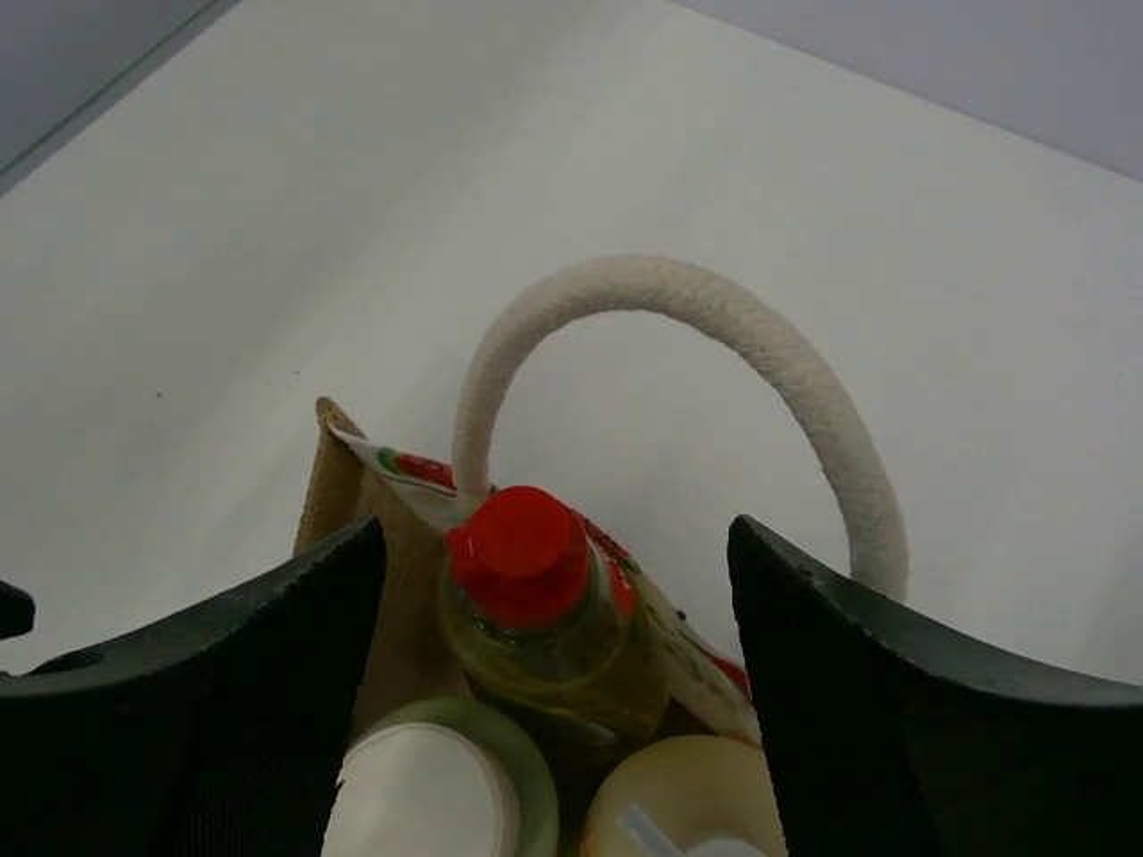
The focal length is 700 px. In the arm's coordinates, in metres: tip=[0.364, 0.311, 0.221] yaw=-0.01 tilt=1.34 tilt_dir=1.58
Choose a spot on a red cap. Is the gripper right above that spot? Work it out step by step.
Red cap: pixel (527, 552)
Going straight down, the gripper lands at: (553, 529)
Gap right in the image ≈ -0.005 m
Gap up in the image ≈ -0.006 m
Image right, in the arm's axes = (cos(yaw), sin(yaw)) = (cos(-0.01), sin(-0.01)) = (1.000, -0.010)
Image up, in the arm's axes = (-sin(yaw), cos(yaw)) = (0.010, 1.000)
Move = gap right · image right + gap up · image up = -0.005 · (1.000, -0.010) + (-0.006) · (0.010, 1.000) = (-0.005, -0.006) m
New position = tip + move = (0.364, 0.311) + (-0.005, -0.006) = (0.359, 0.305) m
Length of the move = √((-0.005)² + (-0.006)²) = 0.008 m
Lined up (within 0.02 m)? 0.008 < 0.02, so yes
